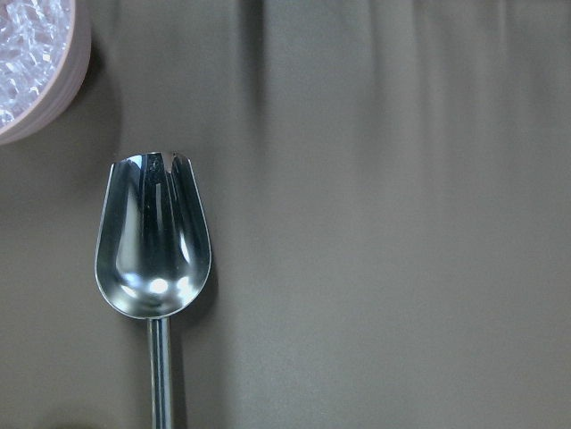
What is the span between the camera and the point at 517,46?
1.299 ft

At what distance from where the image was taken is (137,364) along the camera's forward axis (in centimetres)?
38.8

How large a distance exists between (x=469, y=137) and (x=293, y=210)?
0.601ft

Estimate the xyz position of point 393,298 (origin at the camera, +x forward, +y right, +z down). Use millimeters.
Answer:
(394, 101, 82)

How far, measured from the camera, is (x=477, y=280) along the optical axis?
15.56 inches

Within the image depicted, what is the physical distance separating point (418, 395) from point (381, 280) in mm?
116

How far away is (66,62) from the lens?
294 mm

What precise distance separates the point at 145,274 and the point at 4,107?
0.172 metres

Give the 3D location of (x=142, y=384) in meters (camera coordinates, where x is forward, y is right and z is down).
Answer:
(0.388, -0.136, 0.162)

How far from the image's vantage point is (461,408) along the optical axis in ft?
1.296

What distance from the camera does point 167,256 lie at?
361 mm

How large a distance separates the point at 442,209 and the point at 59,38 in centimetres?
36.6

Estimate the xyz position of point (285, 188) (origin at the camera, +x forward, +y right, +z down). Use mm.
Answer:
(391, -1, -24)

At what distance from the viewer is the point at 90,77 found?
1.269 feet

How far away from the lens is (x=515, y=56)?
0.396 m

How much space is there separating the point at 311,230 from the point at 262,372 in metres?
0.142

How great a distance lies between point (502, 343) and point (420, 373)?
84mm

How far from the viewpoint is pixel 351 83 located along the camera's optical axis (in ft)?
1.287
